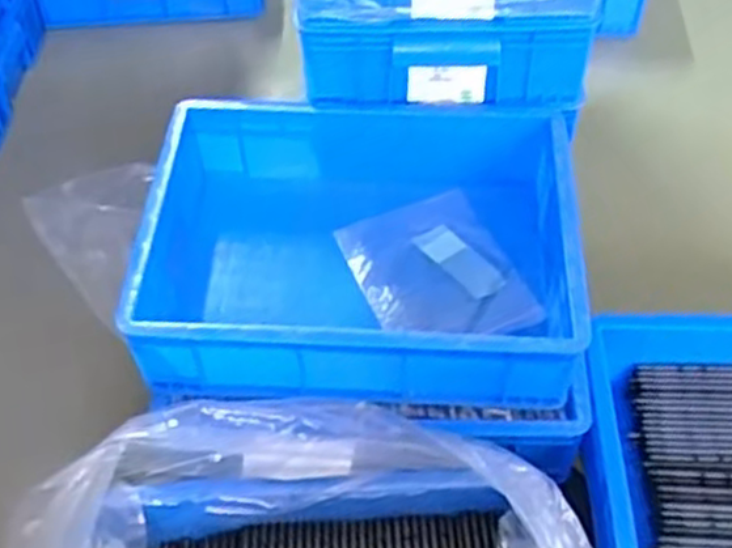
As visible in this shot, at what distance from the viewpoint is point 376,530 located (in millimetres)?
831

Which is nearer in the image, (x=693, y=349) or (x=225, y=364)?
(x=225, y=364)

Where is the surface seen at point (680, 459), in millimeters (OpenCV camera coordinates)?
(310, 183, 916)

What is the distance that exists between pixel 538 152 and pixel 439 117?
116 mm

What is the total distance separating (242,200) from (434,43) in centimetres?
27.3

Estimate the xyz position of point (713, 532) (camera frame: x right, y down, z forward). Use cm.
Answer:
(31.8, 23.8, 85.2)

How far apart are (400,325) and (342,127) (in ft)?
0.791

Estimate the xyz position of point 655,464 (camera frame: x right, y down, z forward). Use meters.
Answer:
(0.286, 0.189, 0.916)

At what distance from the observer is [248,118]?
1.001 meters

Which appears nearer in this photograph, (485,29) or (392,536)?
(392,536)

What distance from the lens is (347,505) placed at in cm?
84.4

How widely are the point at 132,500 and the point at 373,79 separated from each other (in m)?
0.489

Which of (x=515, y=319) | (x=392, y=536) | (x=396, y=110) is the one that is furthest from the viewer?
(x=396, y=110)

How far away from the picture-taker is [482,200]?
1.051 m

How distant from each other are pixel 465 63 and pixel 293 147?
0.208 metres

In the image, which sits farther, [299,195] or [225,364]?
[299,195]

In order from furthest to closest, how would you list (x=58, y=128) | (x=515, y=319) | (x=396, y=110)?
(x=58, y=128), (x=396, y=110), (x=515, y=319)

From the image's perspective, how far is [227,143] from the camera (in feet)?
3.309

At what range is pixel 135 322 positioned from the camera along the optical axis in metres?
0.806

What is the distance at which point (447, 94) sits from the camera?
1.000 metres

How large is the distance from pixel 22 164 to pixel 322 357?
0.653m

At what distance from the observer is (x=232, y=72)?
1400mm

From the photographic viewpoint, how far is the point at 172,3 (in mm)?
1489
